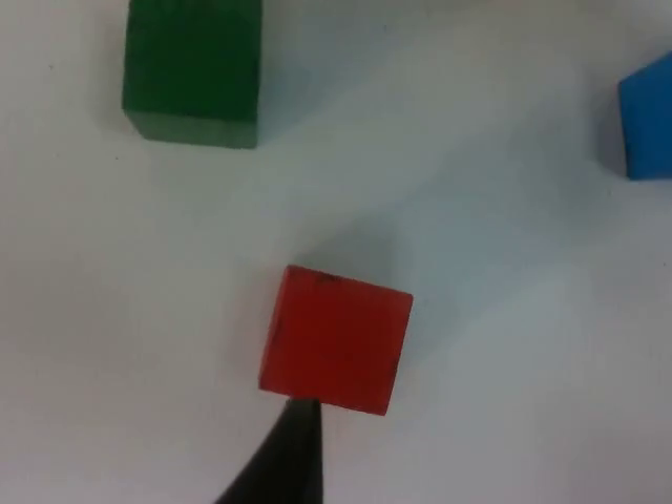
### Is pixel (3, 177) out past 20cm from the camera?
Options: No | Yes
Yes

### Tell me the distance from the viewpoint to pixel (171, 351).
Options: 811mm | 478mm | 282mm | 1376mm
282mm

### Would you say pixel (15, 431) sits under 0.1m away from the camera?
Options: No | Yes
No

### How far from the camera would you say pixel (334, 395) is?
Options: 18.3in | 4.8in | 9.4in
9.4in

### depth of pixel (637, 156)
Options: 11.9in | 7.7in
11.9in

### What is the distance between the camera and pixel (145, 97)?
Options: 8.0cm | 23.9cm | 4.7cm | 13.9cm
23.9cm

